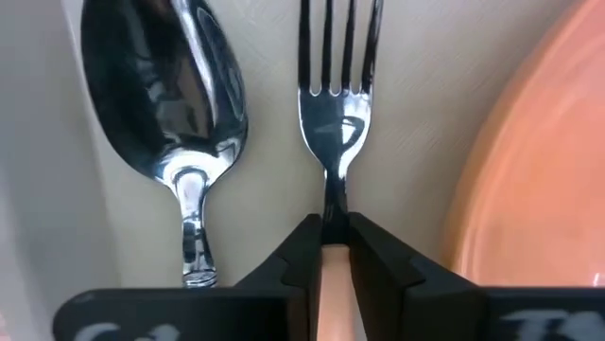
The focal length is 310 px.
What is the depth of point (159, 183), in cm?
9.3
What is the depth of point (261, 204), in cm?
10.2
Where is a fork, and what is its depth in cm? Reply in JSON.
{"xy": [335, 113], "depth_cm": 9.7}
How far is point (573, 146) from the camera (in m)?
0.10
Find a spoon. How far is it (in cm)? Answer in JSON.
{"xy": [163, 70], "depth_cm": 8.2}
